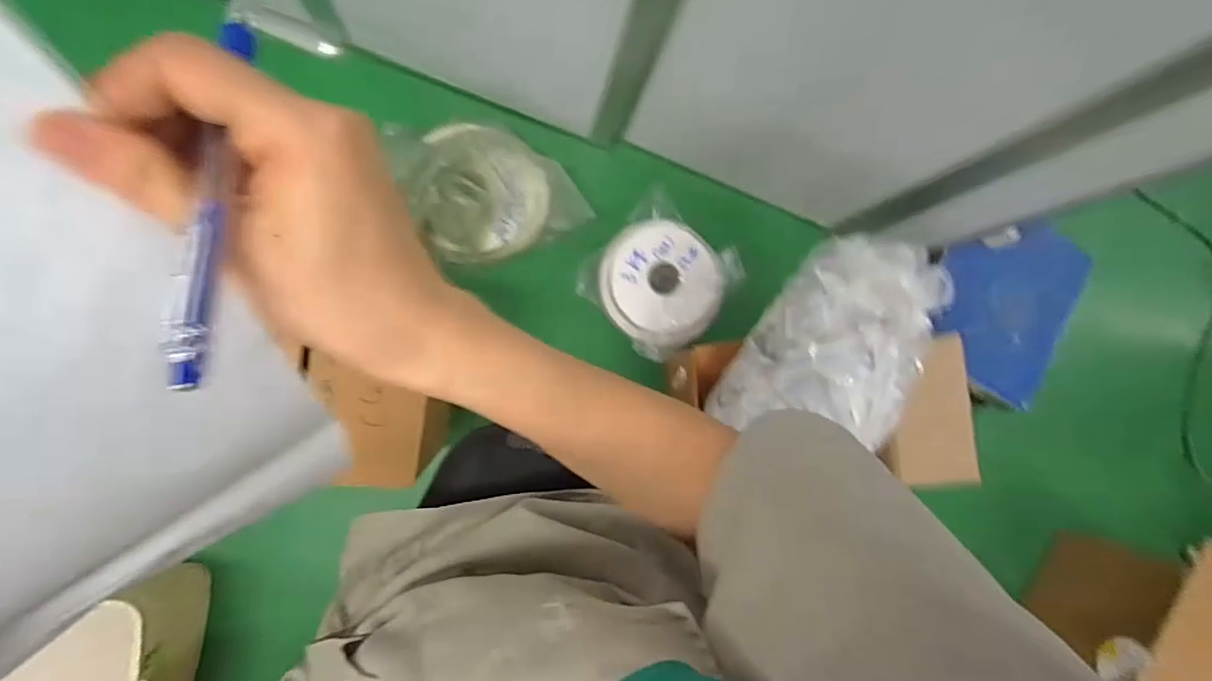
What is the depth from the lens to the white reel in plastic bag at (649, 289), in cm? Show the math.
Opposite edges: (731, 251), (638, 354)
Actual span across the line of sight ≈ 34.1 cm
Span in pixels = sqrt((731 - 638)^2 + (354 - 251)^2) = 139 px
Focal length ≈ 560 px
Distance from the camera = focal length * actual span / span in pixels = 560 * 34.1 / 139 = 137.4 cm
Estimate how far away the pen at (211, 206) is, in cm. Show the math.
Opposite edges: (245, 21), (178, 391)
Actual span across the line of sight ≈ 11.5 cm
Span in pixels = sqrt((245 - 178)^2 + (391 - 21)^2) = 376 px
Distance from the camera = focal length * actual span / span in pixels = 560 * 11.5 / 376 = 17.1 cm
